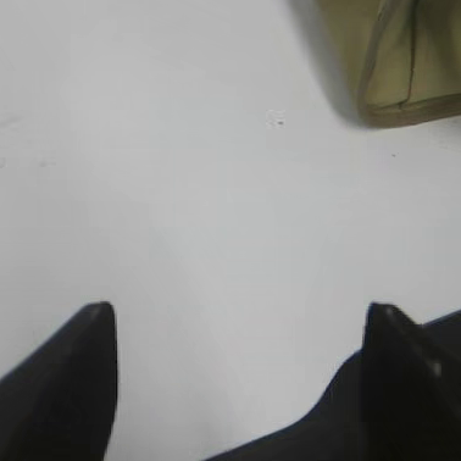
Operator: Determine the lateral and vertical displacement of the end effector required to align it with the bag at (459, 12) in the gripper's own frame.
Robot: 12.9 cm to the right, 4.5 cm up
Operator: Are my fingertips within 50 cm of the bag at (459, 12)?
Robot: Yes
